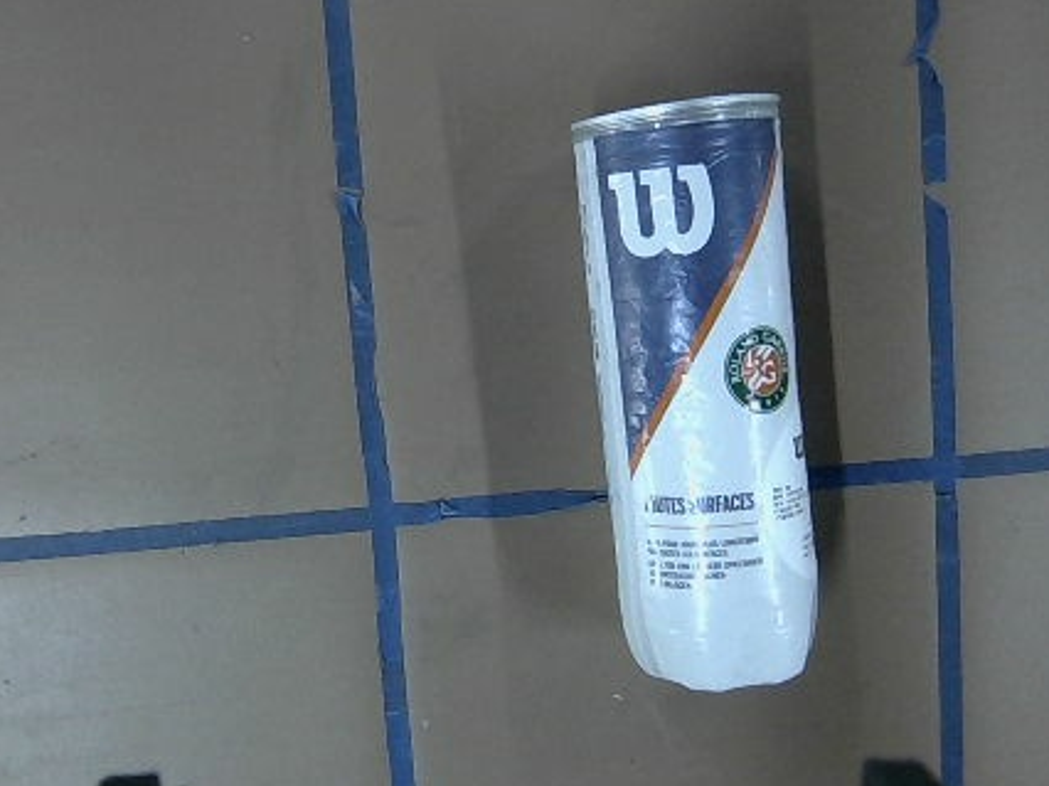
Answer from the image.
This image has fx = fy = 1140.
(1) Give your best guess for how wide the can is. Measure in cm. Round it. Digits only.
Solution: 7
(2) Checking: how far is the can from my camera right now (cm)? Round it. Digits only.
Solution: 40
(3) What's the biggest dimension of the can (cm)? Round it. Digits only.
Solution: 21
